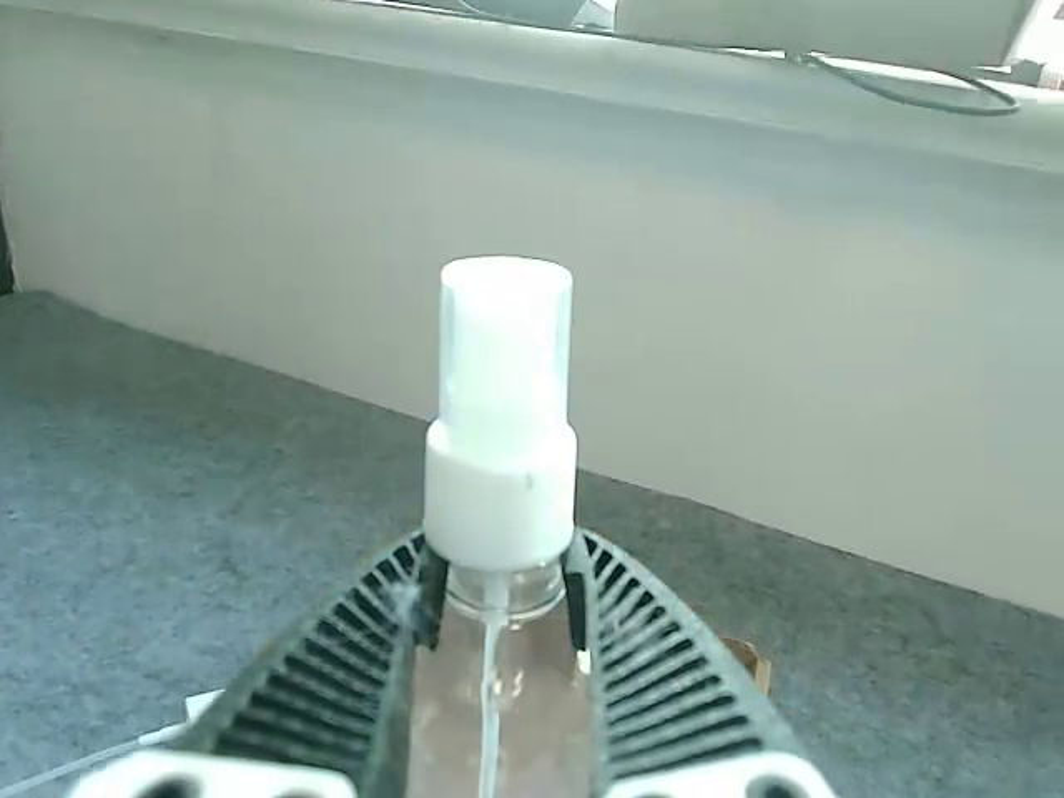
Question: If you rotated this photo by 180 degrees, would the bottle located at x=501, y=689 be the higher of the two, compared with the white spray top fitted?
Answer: yes

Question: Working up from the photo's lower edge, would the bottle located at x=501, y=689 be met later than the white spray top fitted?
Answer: no

